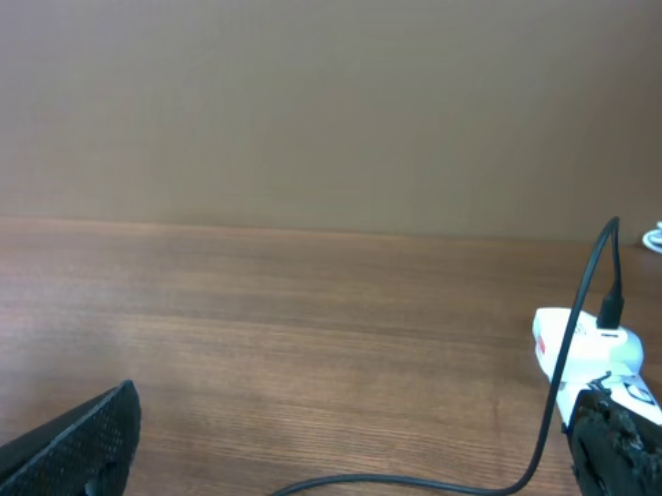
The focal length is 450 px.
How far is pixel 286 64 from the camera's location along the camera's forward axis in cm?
56.0

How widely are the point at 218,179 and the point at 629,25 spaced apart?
0.543 meters

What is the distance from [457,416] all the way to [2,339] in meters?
0.423

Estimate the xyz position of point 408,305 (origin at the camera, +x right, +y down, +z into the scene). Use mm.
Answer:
(83, 61, 472)

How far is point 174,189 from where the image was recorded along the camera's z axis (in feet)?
2.182

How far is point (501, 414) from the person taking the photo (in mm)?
332

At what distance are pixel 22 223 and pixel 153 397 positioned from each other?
1.647 ft

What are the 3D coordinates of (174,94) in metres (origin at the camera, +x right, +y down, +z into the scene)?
(-0.206, -0.204, 0.602)

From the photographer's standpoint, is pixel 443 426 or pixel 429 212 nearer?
pixel 443 426

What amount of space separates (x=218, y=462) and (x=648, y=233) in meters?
0.595

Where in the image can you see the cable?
[557,376]

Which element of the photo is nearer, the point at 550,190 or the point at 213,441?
the point at 213,441

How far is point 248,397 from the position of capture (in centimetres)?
35.8

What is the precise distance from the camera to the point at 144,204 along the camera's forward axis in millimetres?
684

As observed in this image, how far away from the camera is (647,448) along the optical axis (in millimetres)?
68

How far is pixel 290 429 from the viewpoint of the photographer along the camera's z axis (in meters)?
0.328

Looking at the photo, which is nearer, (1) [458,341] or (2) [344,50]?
(1) [458,341]

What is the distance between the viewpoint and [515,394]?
35.0cm

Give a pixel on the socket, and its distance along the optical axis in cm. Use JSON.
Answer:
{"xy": [581, 350], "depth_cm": 31.4}
